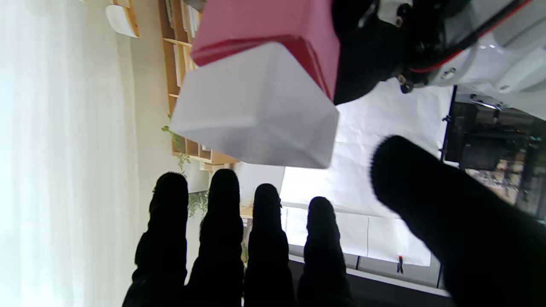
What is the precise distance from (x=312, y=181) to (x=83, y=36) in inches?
59.96

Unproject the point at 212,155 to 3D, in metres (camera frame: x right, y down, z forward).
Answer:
(-0.123, 0.001, 0.520)

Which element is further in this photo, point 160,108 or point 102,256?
point 160,108

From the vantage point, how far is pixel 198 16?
0.547 metres

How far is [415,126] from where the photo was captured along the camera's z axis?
1523mm

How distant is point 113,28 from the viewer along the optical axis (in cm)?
36.2

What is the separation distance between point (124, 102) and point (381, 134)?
157.4cm

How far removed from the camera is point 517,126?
3258mm

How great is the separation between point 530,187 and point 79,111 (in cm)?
539.1

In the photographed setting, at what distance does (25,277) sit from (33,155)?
132mm

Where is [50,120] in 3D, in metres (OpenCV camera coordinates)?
(-0.261, -0.043, 0.277)

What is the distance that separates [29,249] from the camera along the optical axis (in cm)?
24.8

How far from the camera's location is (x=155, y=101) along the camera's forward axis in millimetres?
407

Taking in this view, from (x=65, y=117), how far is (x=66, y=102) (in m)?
0.019

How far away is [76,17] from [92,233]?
11.66 inches

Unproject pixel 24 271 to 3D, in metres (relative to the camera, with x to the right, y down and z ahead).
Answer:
(-0.259, 0.125, 0.242)

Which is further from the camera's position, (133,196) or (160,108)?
(160,108)

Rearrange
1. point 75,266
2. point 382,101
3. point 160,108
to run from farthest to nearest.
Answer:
point 382,101 > point 160,108 > point 75,266

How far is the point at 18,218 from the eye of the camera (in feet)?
0.799

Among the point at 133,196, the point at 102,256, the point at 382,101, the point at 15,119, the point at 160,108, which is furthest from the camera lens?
the point at 382,101

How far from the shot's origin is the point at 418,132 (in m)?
1.516

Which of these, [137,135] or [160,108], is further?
[160,108]

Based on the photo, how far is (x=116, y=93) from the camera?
1.149 ft
